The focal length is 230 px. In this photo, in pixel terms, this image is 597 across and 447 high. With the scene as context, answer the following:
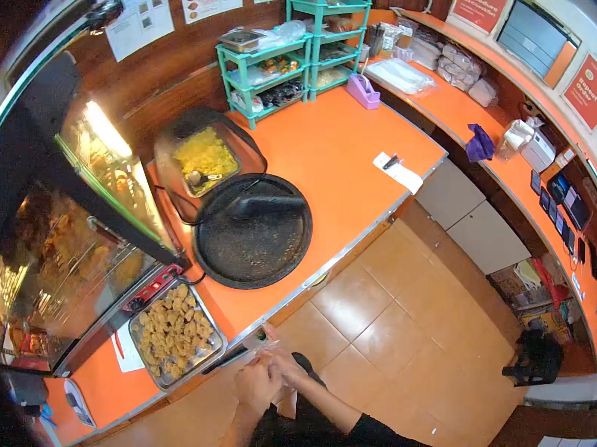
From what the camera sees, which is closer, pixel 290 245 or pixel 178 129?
pixel 290 245

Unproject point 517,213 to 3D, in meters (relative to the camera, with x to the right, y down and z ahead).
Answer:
(1.142, -0.059, 0.791)

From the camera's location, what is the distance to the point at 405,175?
0.758 metres

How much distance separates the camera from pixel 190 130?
2.551ft

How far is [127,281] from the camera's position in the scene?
0.462m

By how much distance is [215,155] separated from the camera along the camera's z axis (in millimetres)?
759

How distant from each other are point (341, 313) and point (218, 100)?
1330mm

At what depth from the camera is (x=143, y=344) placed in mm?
495

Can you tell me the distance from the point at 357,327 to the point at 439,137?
1294 mm

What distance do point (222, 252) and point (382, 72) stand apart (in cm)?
105.2

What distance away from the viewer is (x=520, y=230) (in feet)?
2.792

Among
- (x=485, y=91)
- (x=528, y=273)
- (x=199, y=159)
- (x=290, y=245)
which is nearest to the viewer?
(x=290, y=245)

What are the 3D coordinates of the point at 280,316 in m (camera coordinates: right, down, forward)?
(-0.101, 0.490, 1.140)

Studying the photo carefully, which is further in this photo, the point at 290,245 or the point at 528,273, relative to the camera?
the point at 528,273

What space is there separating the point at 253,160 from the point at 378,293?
1141 millimetres

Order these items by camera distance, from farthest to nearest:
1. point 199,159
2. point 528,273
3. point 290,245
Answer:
point 528,273
point 199,159
point 290,245

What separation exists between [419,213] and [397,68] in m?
1.076

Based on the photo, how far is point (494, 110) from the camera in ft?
2.854

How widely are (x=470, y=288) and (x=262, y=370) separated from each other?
1690 mm

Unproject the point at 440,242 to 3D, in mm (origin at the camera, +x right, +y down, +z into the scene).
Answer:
(1072, 142, 1500)

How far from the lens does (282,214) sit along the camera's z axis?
0.632 m

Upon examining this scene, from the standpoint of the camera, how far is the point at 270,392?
0.332m

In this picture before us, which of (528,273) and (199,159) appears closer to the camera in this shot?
(199,159)
